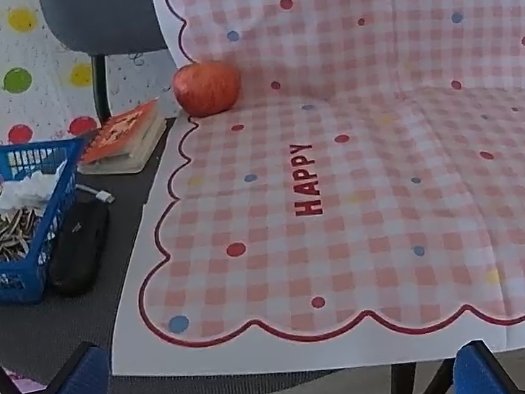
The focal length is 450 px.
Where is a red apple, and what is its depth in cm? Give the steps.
Position in the image: (207, 88)
Edges: (174, 97), (241, 78)
Size in pixels = √((241 - 174)² + (97 - 78)²) = 70 px
Real size ≈ 8.4 cm
Distance = focal length · real size / size in pixels = 450 · 8.4 / 70 = 54.0 cm
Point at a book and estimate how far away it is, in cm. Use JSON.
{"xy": [125, 141], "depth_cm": 44.1}
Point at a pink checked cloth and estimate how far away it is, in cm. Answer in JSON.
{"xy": [406, 181], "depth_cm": 38.2}
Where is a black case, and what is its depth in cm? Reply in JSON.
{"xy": [78, 250], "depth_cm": 33.3}
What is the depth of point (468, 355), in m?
0.10
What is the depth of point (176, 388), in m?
0.29
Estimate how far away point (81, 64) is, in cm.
61.8
